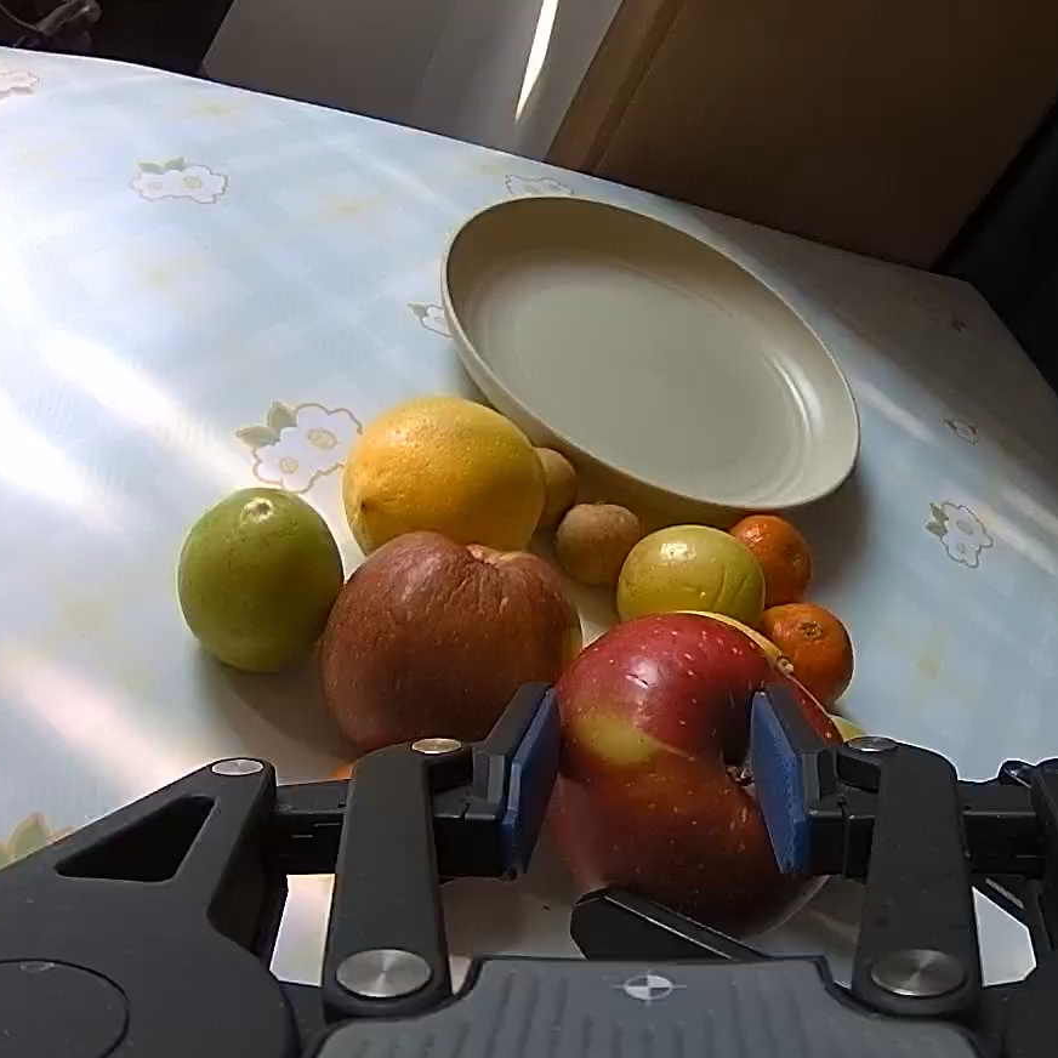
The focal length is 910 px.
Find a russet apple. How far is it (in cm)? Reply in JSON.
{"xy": [450, 641], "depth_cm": 18.8}
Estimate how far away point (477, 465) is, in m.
0.237
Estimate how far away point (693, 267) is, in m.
0.443
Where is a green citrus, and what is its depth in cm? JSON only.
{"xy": [260, 581], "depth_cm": 19.6}
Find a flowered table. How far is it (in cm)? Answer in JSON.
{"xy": [0, 302], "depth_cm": 25.0}
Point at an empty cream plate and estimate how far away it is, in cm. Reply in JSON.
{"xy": [644, 362], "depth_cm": 38.8}
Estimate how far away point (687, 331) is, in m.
0.418
